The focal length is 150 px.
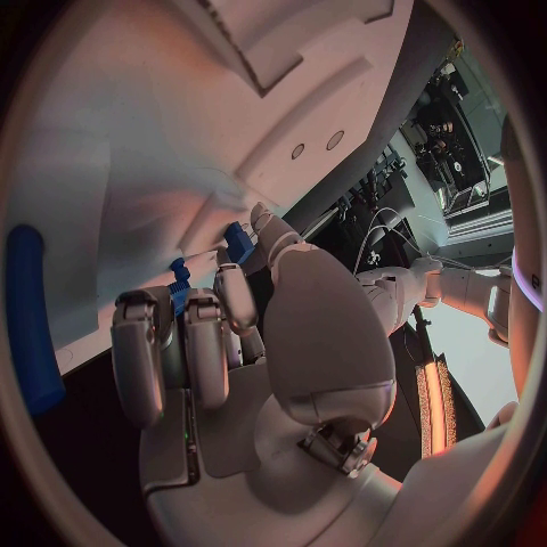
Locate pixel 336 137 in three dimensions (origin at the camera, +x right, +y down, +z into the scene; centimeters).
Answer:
(6.1, -9.8, 11.0)

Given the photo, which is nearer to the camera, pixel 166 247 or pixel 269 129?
pixel 269 129

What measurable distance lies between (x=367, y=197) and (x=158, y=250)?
80.8 centimetres

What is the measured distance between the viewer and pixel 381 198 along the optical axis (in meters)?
1.076

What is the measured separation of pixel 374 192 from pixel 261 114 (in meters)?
0.737

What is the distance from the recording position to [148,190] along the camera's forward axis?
2.09 inches

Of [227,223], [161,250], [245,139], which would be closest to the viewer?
[245,139]

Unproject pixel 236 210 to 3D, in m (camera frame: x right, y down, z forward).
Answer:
(-0.026, -0.040, 0.116)

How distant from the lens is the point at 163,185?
58mm

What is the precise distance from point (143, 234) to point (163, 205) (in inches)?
0.77

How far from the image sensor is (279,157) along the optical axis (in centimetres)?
9.2

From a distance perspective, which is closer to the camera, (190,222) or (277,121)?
(277,121)

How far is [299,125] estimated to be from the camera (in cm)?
7.5

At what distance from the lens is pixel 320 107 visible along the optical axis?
0.069 meters

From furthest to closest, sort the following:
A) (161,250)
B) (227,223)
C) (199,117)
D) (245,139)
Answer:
(227,223) > (161,250) > (245,139) > (199,117)

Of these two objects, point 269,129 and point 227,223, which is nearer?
point 269,129

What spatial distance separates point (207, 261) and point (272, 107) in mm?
149

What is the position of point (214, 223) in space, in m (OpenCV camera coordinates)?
(-0.041, -0.030, 0.109)

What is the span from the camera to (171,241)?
0.096m

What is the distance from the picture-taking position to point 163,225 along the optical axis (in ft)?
0.256

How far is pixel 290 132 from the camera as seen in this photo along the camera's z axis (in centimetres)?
7.7

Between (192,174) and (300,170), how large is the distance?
9.8 centimetres
